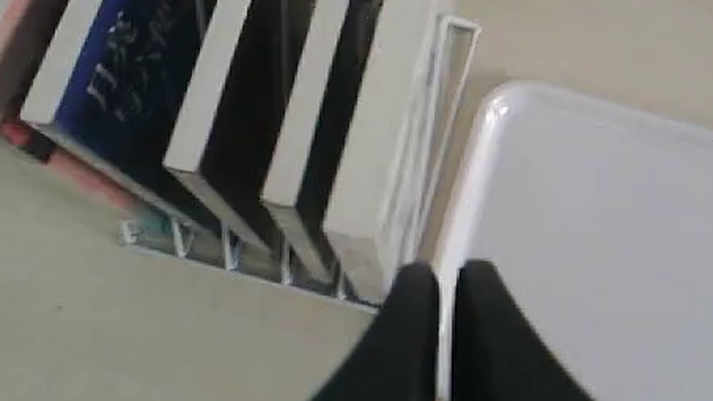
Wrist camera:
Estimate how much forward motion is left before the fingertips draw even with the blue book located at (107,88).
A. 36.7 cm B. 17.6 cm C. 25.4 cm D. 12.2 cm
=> B. 17.6 cm
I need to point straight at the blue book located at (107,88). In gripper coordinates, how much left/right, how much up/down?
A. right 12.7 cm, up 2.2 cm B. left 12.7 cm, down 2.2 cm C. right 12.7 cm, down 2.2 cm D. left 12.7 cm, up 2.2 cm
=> B. left 12.7 cm, down 2.2 cm
